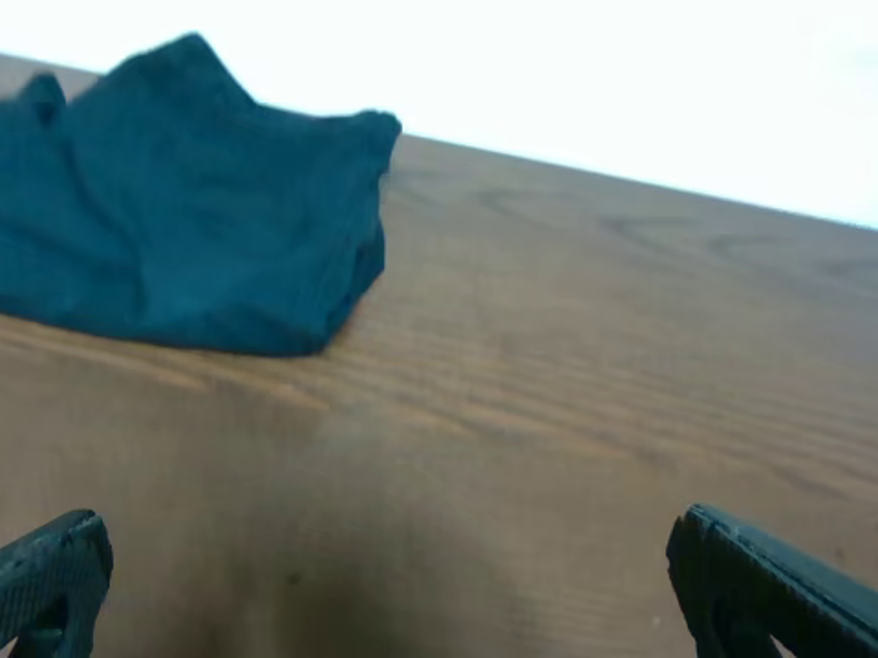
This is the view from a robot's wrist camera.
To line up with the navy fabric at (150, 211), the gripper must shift left.
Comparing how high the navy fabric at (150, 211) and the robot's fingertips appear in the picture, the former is higher.
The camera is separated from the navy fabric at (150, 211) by 13.1 in.
